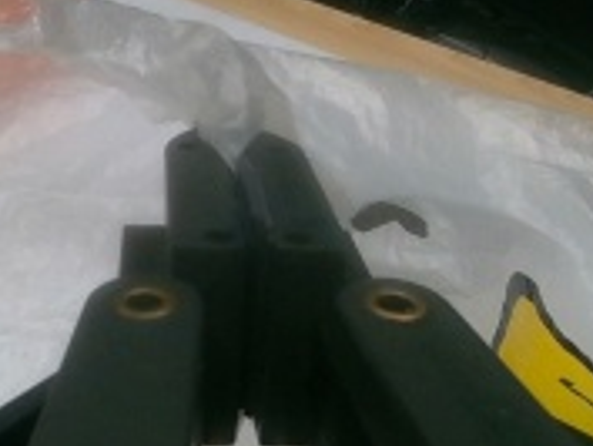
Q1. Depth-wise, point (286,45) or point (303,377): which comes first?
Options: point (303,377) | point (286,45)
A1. point (303,377)

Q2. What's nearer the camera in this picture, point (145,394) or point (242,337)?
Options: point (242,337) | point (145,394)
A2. point (145,394)

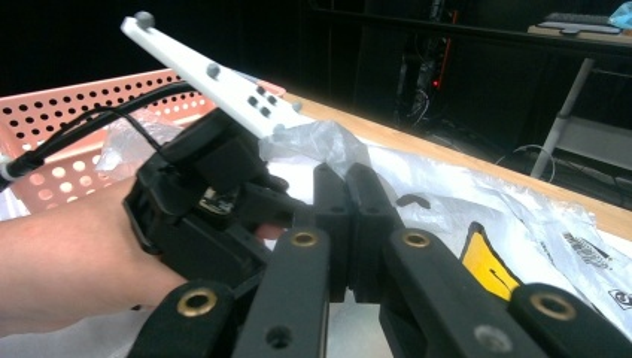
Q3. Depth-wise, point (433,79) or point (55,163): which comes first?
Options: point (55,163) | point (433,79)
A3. point (55,163)

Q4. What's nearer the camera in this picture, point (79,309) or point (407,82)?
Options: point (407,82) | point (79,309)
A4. point (79,309)

